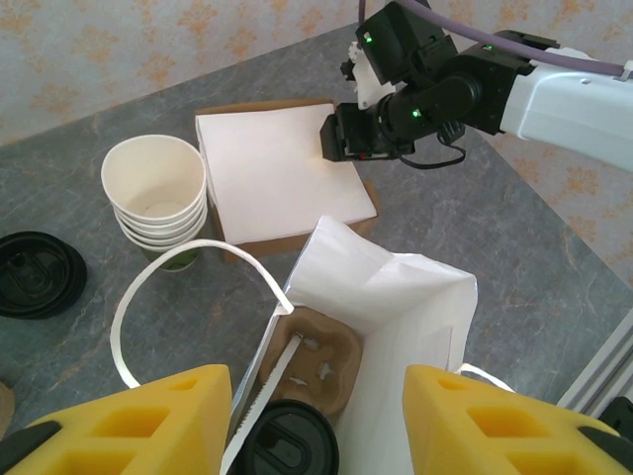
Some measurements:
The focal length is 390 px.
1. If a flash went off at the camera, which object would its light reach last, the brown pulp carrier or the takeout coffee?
the brown pulp carrier
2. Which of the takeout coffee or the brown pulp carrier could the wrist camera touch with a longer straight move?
the brown pulp carrier
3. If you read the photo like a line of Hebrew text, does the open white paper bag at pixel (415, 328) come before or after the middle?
before
